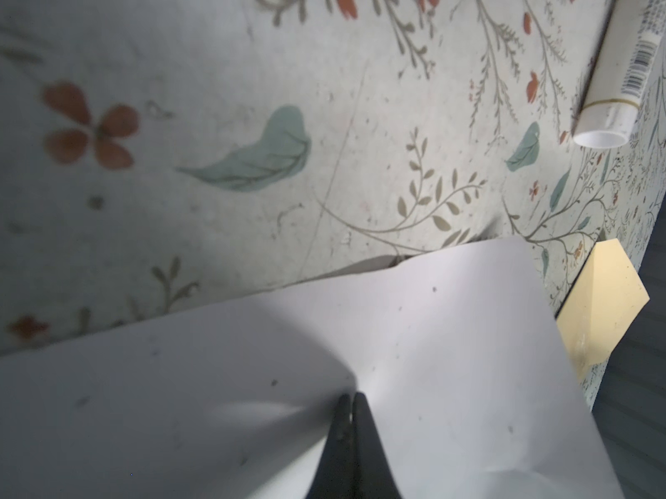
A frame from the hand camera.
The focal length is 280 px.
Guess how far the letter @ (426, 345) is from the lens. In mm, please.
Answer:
That's 111 millimetres.
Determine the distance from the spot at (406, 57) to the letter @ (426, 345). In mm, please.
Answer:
Just about 95 millimetres.
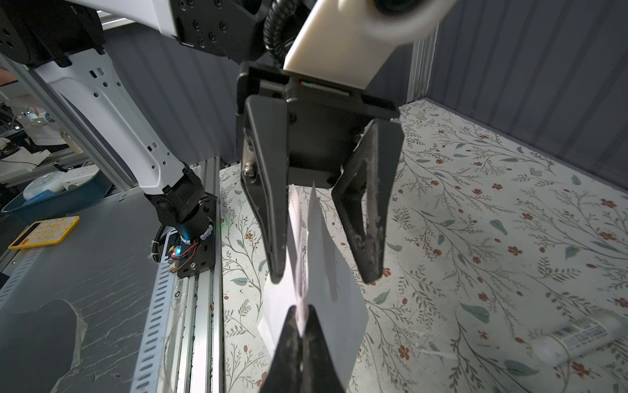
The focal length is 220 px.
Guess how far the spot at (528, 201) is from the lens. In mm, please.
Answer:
That's 400 millimetres.
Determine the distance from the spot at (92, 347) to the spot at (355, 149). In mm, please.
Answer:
Just about 508 millimetres.
